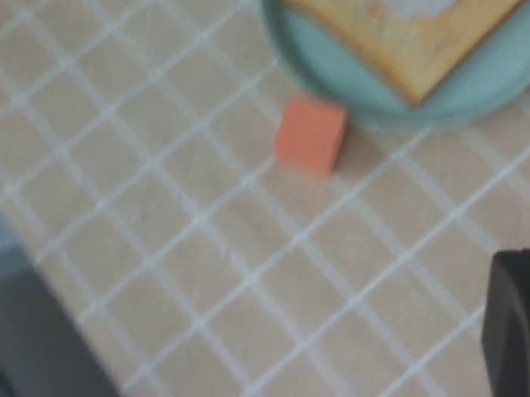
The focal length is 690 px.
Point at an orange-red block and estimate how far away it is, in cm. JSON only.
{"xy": [313, 119], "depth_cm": 39.2}
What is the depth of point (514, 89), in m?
0.401
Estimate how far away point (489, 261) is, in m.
0.392
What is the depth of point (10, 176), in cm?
44.0
